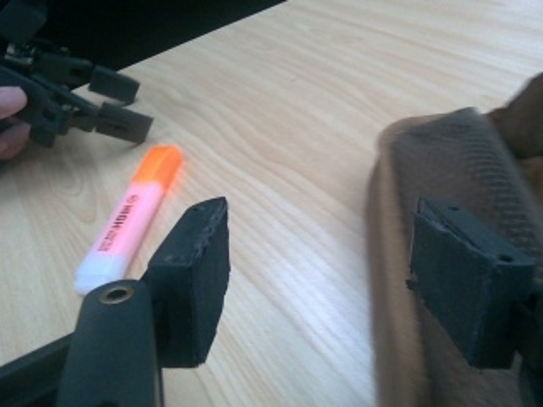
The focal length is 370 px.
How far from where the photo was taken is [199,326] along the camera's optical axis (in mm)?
75

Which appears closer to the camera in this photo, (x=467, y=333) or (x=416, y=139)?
(x=467, y=333)

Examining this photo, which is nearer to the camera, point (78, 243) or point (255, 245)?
point (255, 245)

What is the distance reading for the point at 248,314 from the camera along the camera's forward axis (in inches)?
7.40

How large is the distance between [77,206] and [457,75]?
1.058 ft

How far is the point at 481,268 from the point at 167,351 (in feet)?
0.211

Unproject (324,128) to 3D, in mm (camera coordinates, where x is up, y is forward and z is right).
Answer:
(59, 288, 42)

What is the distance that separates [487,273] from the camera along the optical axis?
6.8cm

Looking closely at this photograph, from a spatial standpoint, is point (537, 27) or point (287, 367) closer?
point (287, 367)

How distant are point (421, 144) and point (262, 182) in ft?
0.366

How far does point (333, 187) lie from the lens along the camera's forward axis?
241 mm

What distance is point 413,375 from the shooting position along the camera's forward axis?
120 millimetres

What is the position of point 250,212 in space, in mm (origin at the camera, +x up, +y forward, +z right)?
(-6, 237, -13)

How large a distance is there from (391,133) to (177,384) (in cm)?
16.5

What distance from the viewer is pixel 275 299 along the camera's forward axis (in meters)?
0.191

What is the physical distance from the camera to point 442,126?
17.9 cm

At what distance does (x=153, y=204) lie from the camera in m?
0.247

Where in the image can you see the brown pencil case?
(523, 170)
